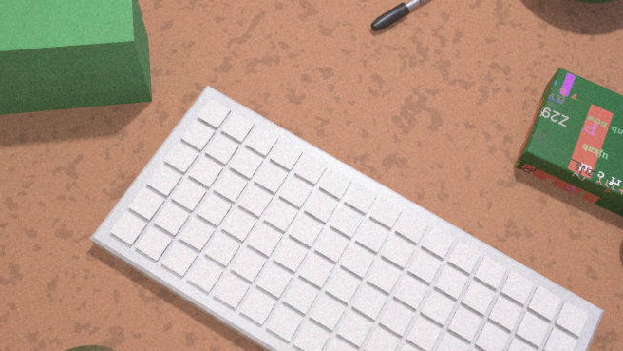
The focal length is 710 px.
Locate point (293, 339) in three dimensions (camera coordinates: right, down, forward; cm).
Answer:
(-1.1, 9.8, 42.8)

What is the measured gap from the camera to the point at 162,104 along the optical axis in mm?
498

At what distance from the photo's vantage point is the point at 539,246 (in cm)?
47.5

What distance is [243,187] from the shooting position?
1.508ft

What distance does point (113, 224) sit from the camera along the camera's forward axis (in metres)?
0.45

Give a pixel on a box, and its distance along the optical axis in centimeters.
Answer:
(593, 143), 47.7 centimeters

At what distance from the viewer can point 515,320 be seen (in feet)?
1.44

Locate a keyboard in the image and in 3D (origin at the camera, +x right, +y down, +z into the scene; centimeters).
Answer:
[345, 274], at (2.1, 6.1, 44.2)

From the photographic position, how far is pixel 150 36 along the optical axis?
51.8 cm

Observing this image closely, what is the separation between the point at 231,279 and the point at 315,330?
6.0 cm

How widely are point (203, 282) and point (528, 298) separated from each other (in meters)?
0.20

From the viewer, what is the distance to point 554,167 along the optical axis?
47.3cm

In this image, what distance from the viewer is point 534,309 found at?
441 mm

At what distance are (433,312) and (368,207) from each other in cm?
7.8

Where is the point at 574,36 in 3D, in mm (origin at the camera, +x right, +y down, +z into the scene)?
(202, -107, 542)

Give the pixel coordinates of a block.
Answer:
(32, 43)
